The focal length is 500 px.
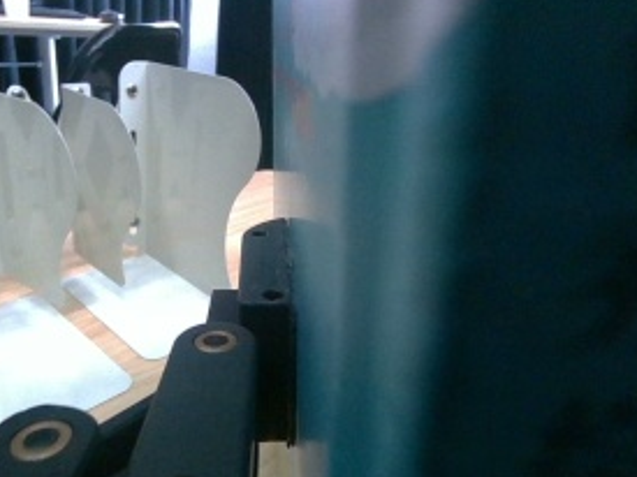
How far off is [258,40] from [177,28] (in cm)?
39.7

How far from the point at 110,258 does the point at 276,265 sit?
29.2 cm

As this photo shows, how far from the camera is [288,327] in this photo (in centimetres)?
9.3

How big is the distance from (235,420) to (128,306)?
33.8 cm

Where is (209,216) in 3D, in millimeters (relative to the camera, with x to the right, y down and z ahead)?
(-84, -17, 378)

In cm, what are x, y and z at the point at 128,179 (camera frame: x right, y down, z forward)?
(-12.5, -3.9, 31.9)

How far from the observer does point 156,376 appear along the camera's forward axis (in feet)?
1.014

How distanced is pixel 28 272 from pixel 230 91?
189 mm

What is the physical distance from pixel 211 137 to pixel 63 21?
140.7 centimetres

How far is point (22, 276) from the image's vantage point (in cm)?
34.1

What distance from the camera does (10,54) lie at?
5.507 ft

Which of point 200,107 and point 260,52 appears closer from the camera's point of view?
point 200,107

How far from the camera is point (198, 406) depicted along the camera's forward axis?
0.065 meters

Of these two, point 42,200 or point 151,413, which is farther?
point 42,200

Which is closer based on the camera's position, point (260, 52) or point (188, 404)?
point (188, 404)

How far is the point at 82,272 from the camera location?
408 mm

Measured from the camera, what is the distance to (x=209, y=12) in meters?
2.333

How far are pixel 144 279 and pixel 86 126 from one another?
138 mm

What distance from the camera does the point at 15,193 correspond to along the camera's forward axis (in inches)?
12.31

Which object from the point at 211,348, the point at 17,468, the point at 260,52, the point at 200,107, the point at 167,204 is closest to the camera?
the point at 17,468

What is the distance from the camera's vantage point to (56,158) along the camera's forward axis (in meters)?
0.275

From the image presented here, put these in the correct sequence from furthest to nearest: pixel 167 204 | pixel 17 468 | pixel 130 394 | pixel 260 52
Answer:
pixel 260 52 > pixel 167 204 > pixel 130 394 > pixel 17 468

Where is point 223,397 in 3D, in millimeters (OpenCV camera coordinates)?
(-13, 22, 67)
